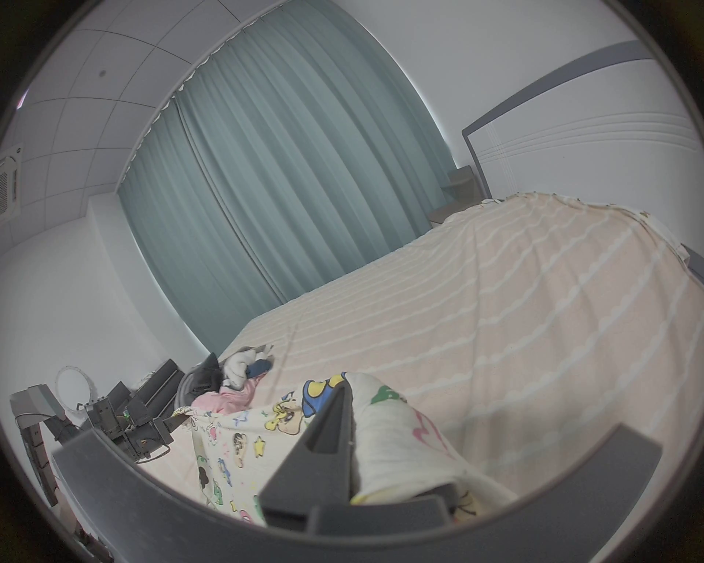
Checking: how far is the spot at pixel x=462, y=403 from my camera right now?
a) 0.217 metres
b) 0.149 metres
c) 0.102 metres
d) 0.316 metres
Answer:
a
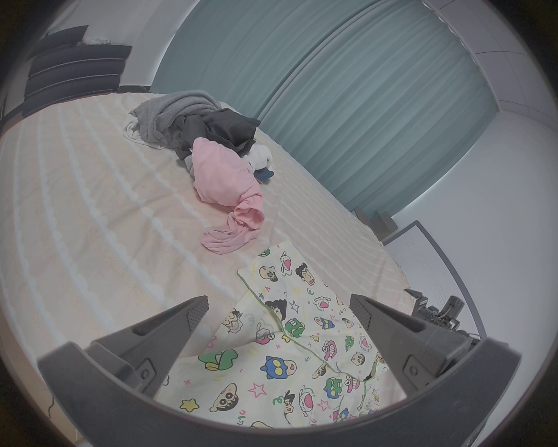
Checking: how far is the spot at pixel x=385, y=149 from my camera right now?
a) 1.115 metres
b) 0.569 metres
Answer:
a
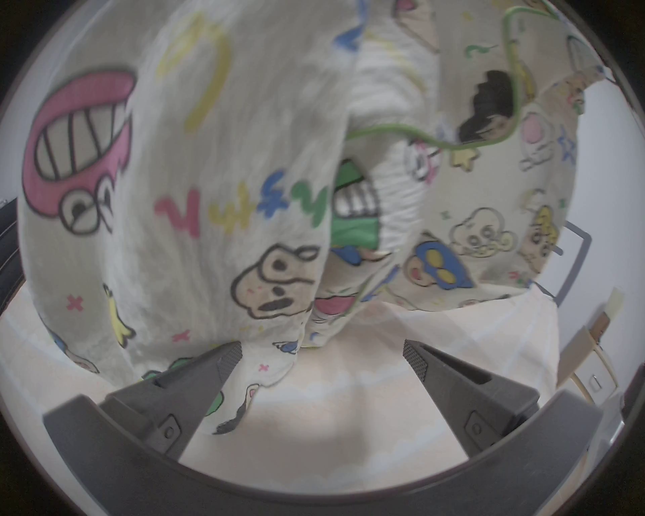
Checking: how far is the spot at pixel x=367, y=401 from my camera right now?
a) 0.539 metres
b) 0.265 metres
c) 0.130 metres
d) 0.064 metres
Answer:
c
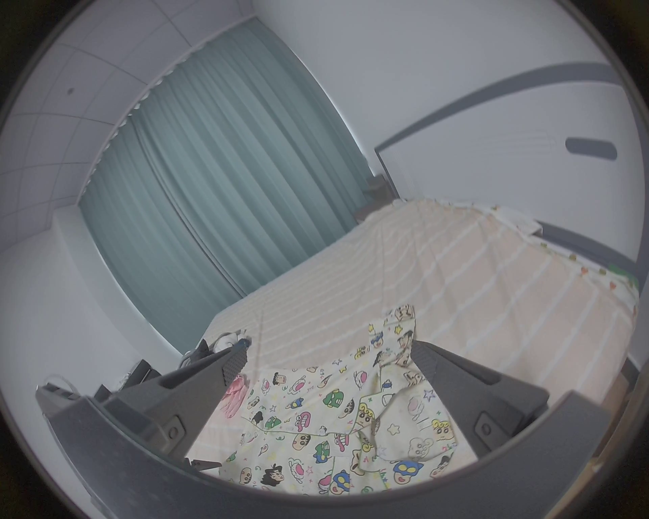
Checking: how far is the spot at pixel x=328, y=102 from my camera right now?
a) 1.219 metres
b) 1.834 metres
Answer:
a
